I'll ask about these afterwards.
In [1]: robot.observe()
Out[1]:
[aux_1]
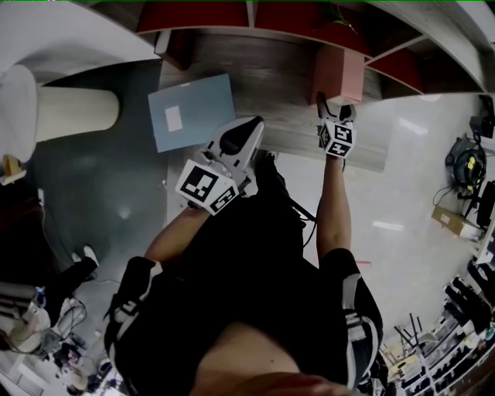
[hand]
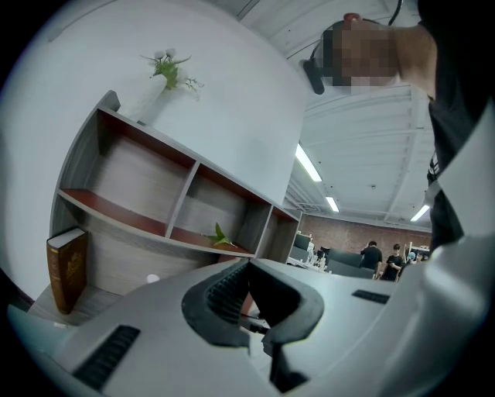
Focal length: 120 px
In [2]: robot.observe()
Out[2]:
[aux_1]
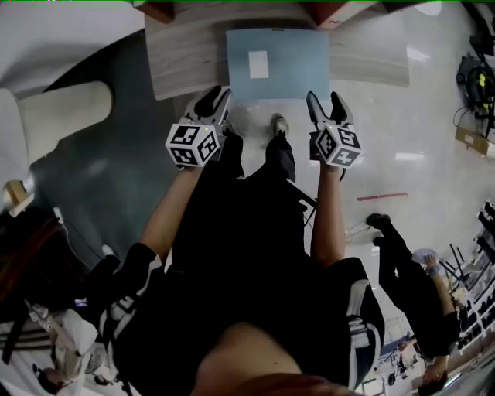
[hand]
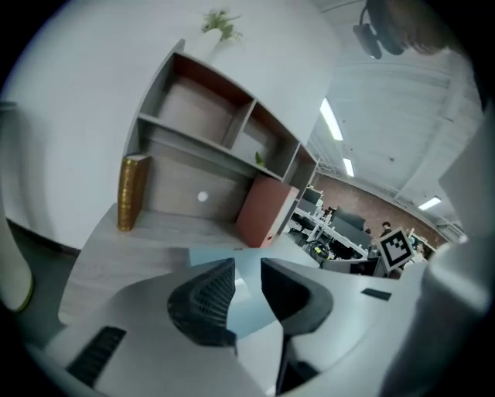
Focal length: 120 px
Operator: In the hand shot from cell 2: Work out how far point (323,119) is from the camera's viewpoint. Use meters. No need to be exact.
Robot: Estimated at 2.05 metres.
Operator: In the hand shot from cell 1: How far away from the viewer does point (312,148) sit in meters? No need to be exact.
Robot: That's 2.02 metres.
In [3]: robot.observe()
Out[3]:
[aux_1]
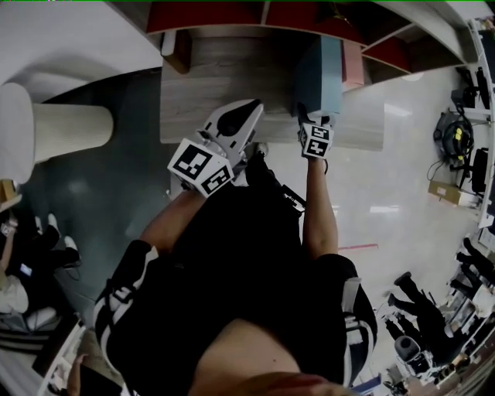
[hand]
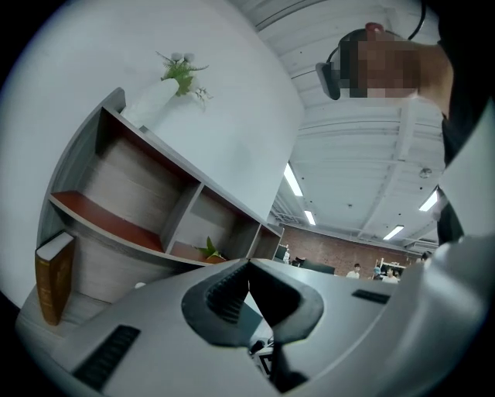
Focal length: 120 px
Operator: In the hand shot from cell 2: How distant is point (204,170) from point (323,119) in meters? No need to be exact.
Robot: I get 3.04 metres.
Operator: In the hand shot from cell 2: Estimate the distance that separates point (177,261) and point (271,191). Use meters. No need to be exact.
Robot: 0.44 metres or so.
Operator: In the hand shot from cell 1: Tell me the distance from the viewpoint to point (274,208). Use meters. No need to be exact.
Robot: Roughly 0.50 metres.
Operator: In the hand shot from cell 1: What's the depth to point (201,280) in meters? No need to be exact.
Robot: It's 0.07 metres away.
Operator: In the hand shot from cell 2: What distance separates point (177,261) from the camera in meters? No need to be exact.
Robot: Roughly 0.29 metres.
